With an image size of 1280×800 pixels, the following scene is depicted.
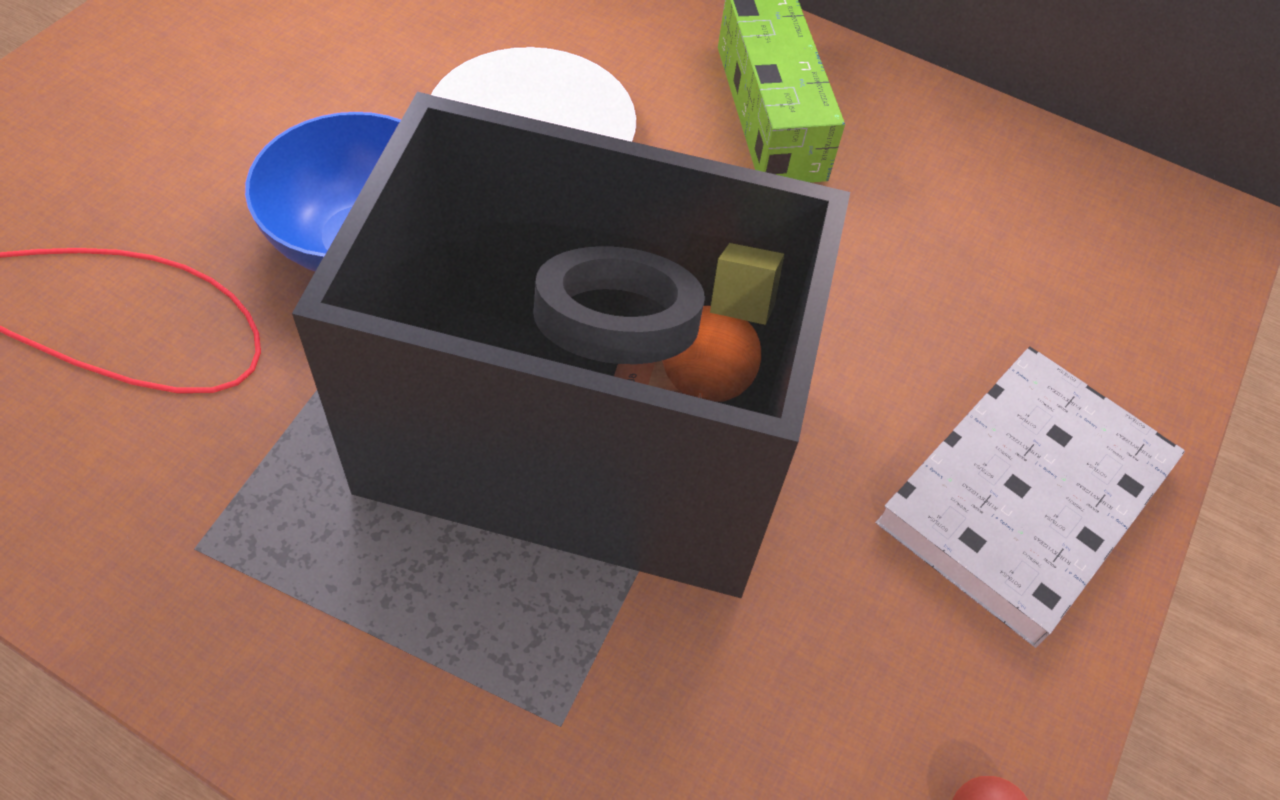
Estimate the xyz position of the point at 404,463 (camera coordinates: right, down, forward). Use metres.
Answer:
(-0.162, 0.044, 0.744)

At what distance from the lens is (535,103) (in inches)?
41.38

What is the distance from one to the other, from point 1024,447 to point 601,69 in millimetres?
538

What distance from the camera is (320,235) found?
0.940 m

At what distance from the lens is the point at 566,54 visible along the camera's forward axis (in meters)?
1.065

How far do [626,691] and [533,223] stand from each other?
0.342 metres

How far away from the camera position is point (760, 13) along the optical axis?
1042mm

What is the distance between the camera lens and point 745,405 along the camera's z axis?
873mm

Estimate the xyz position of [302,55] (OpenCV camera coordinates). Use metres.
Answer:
(-0.335, -0.342, 1.073)

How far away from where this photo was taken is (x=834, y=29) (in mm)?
1151

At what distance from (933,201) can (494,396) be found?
55.5 centimetres

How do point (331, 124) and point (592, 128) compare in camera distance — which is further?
point (592, 128)

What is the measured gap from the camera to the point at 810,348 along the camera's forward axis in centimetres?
63.6

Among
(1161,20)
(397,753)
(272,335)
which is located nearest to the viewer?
(397,753)

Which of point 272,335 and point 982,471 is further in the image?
point 272,335

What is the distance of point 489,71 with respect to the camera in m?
1.055

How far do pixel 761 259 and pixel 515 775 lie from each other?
0.376 m
